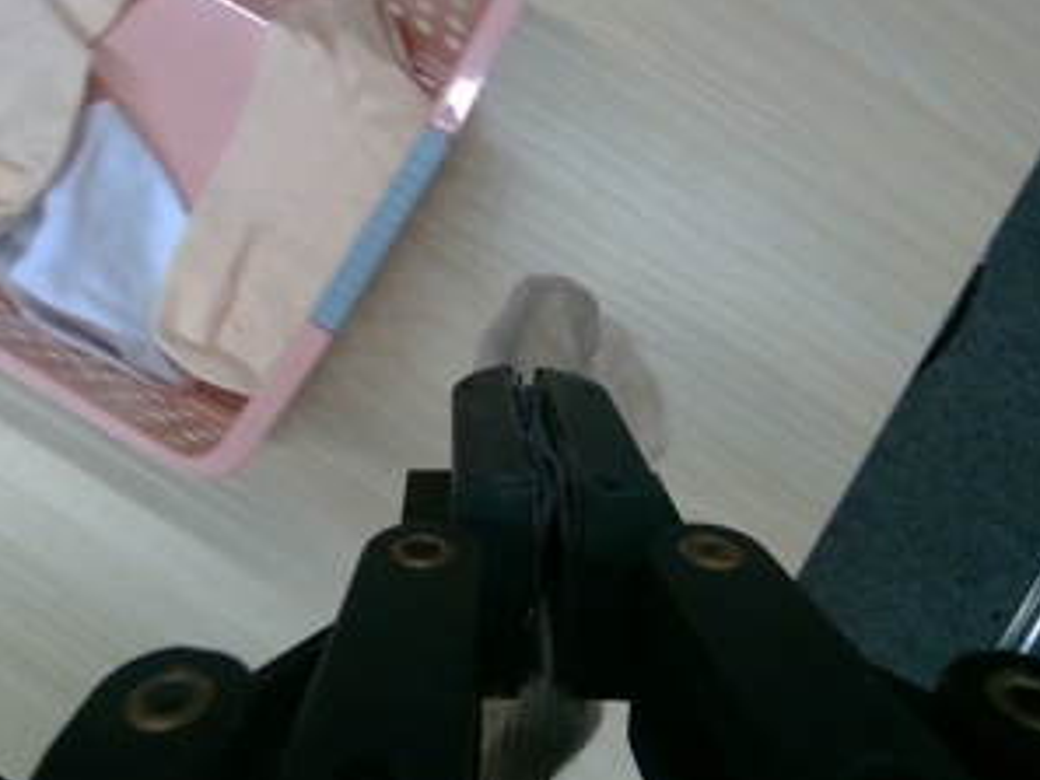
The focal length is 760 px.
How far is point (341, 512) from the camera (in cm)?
33.5
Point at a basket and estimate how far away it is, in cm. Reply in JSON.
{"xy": [197, 15], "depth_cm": 34.1}
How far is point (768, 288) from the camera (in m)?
0.346
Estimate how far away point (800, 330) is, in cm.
34.6
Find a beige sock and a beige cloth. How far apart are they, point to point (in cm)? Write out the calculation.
Beige sock: at (19, 19), depth ≈ 32.4 cm
Beige cloth: at (337, 110), depth ≈ 33.8 cm
Gap in the image plane ≈ 13.9 cm
Depth gap = 33.8 - 32.4 = 1.4 cm
Straight-line distance = sqrt(gap in the image plane^2 + depth gap^2) = sqrt(13.9^2 + 1.4^2) = 14.0 cm
